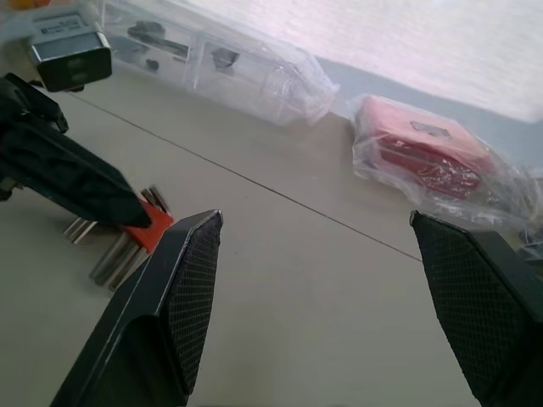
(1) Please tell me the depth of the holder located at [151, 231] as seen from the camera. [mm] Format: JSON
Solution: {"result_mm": 203}
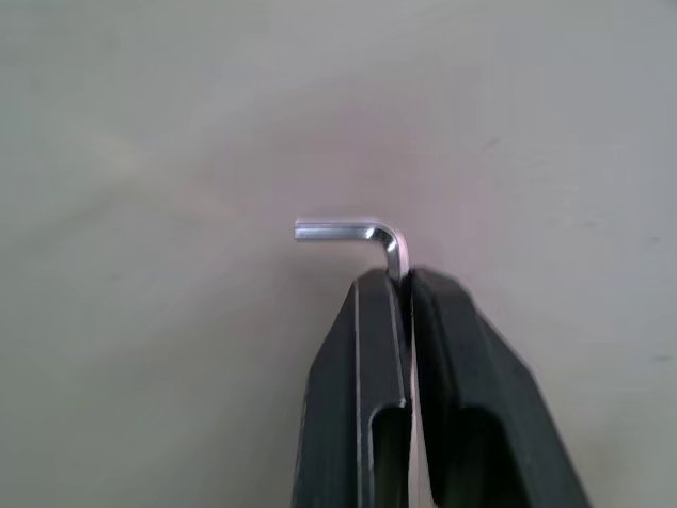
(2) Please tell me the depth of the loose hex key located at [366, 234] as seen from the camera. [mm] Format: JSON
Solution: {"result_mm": 106}
